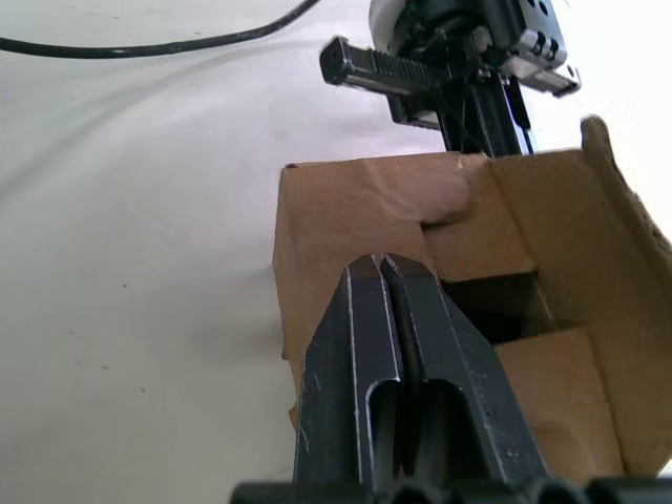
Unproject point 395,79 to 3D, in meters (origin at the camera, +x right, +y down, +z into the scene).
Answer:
(0.022, -0.061, 0.145)

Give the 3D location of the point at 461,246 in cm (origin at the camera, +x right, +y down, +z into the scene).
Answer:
(3.6, -0.1, 11.4)

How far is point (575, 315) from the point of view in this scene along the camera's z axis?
0.101 m

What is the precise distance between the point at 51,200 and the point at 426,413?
6.75 inches

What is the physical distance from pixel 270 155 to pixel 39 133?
0.099 meters

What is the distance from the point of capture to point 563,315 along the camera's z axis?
0.104 m

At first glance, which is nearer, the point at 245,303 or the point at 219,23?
the point at 245,303

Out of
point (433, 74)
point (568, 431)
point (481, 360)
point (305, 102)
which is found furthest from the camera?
point (305, 102)

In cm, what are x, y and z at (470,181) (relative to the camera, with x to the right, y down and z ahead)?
(4.1, -2.1, 12.4)

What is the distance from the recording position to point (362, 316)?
0.070m

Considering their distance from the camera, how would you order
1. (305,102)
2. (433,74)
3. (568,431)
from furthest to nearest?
(305,102), (433,74), (568,431)

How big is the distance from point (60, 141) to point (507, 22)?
184mm

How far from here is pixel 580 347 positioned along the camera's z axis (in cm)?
9.7

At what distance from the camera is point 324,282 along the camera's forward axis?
0.350 feet

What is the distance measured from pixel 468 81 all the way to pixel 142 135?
0.141 metres

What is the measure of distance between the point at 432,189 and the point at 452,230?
0.045 feet

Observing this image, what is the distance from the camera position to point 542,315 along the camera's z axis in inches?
4.35

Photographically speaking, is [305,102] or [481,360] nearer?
[481,360]

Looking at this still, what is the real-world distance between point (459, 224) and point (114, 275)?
12.7cm

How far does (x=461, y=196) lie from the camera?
0.393 feet

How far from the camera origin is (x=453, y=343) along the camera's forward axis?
0.066 m

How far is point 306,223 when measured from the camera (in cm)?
11.2

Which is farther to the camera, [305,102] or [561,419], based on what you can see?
[305,102]
